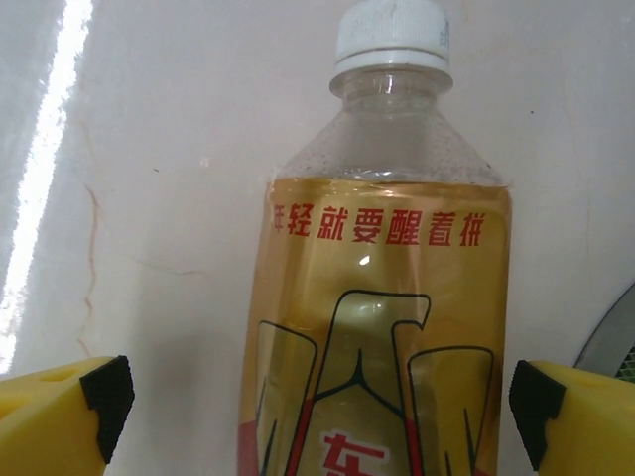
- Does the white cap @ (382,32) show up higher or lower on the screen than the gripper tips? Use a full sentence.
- In the image, the white cap @ (382,32) appears higher than the gripper tips.
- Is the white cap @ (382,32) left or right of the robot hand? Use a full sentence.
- From the hand's current position, the white cap @ (382,32) is to the right.
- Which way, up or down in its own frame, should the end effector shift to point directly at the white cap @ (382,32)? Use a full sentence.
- In the gripper's frame, the vertical direction toward the white cap @ (382,32) is up.
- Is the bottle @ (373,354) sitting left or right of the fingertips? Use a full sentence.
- With respect to the fingers, the bottle @ (373,354) is located on the right.
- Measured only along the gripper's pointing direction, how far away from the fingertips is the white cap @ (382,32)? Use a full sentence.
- Along the gripper's pointing direction, the white cap @ (382,32) lies ahead of the fingertips by 3.4 centimetres.
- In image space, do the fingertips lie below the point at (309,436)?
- No.
